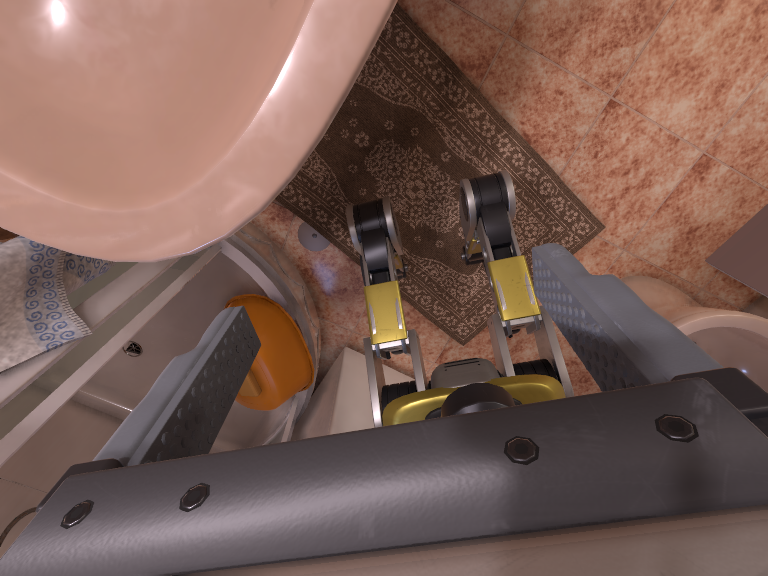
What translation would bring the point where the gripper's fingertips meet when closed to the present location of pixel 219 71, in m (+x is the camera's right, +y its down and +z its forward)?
(-0.176, -0.234, 0.262)

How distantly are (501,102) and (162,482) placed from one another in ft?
3.934

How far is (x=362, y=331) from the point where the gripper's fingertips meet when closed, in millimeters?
1286

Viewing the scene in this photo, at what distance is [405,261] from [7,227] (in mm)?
1000

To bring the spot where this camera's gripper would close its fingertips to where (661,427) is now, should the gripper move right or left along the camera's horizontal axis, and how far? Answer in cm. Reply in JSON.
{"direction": "right", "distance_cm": 3.7}

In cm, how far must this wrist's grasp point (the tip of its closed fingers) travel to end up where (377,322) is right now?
57.7

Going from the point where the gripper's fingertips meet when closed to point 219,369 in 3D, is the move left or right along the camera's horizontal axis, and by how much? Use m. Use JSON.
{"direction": "left", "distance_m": 0.055}

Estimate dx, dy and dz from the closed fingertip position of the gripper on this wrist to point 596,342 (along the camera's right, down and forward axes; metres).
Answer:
(0.052, 0.009, -0.054)

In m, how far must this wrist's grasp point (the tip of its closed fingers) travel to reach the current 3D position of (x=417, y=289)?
1.185

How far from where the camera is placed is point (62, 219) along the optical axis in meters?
0.394

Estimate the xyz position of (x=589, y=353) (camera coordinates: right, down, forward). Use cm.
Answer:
(5.5, 1.8, 10.5)

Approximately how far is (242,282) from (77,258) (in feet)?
1.840

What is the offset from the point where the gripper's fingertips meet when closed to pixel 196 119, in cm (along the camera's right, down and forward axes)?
(-20.2, -18.5, 26.7)

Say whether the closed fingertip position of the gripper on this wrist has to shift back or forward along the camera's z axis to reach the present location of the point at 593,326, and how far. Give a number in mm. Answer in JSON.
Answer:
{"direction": "back", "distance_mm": 55}

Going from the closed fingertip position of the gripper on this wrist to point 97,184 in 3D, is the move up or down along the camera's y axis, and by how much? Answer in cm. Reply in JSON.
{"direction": "up", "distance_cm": 11.0}

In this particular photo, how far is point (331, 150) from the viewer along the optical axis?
1131 millimetres

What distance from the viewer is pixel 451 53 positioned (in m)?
1.022

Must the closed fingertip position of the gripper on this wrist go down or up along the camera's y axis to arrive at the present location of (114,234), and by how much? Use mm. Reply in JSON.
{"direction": "up", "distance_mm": 59}

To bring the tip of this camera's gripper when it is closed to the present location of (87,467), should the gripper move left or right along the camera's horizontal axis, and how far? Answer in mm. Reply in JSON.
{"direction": "left", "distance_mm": 67}

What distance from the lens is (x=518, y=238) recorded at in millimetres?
1248
